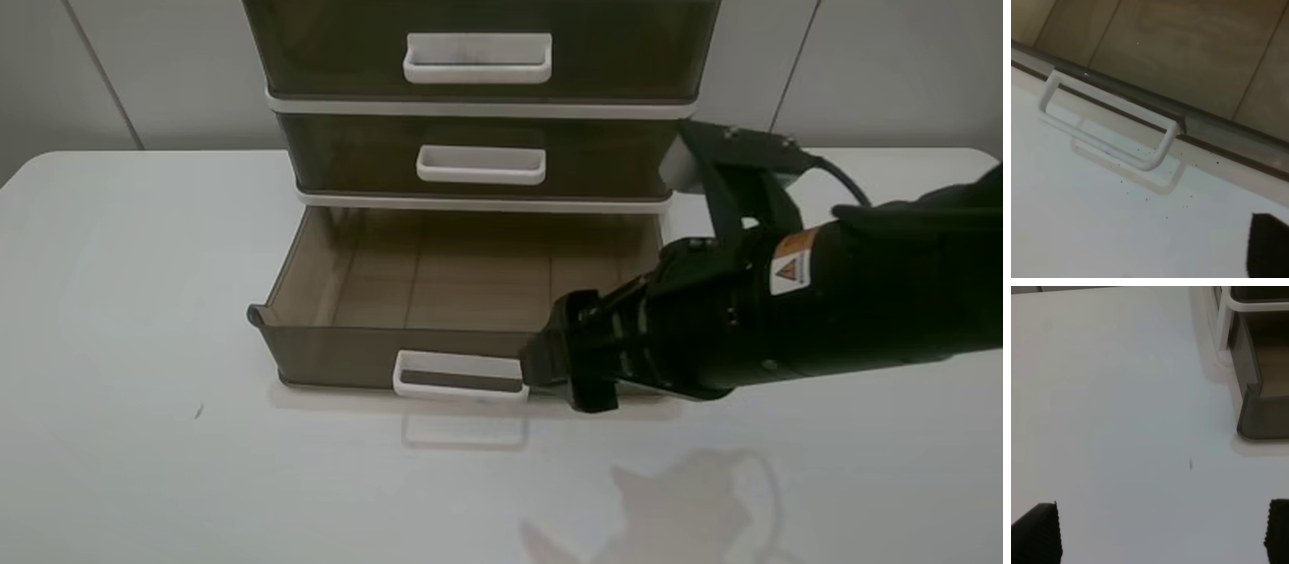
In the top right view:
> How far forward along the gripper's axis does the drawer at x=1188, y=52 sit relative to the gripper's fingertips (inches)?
~8.4 inches
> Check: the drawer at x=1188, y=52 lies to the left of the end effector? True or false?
false
